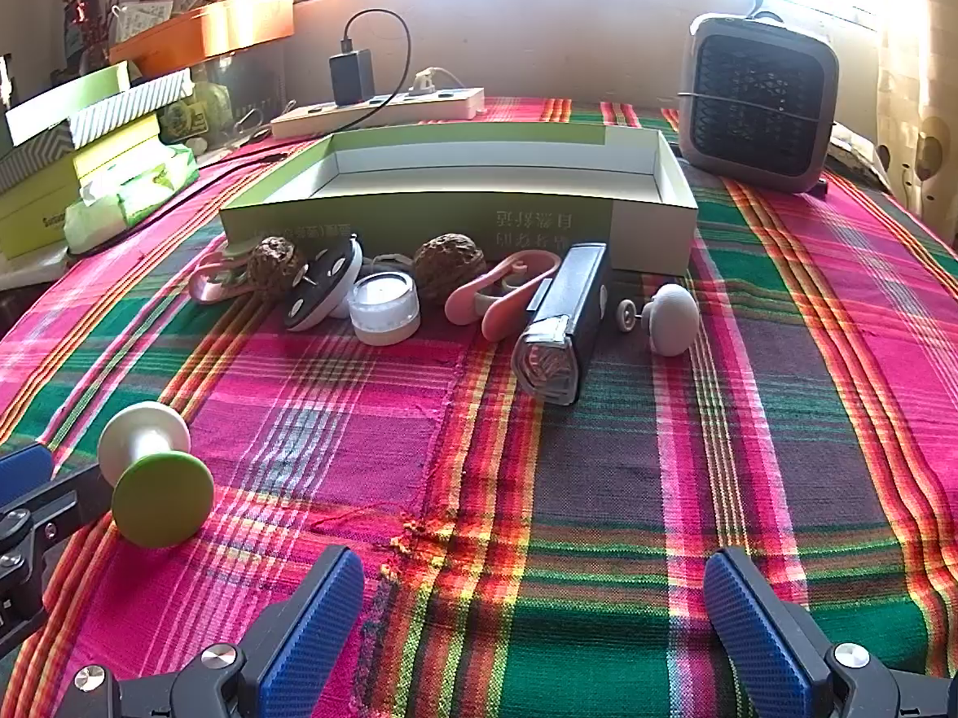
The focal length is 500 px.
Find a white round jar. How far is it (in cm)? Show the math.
Position in the image: (387, 303)
Opposite edges: (348, 315), (418, 300)
Span in the image = √((418 - 348)² + (315 - 300)²) = 72 px
Physical span ≈ 2.7 cm
Distance from the camera = focal length × physical span / span in the image = 500 × 2.7 / 72 = 18.8 cm
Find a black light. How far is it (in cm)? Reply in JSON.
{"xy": [562, 323], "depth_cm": 15.0}
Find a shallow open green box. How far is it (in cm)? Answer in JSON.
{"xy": [468, 205], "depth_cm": 20.5}
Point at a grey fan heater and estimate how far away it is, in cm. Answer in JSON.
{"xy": [758, 99], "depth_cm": 27.5}
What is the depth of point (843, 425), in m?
0.155
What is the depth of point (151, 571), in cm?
11.4
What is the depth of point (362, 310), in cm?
17.4
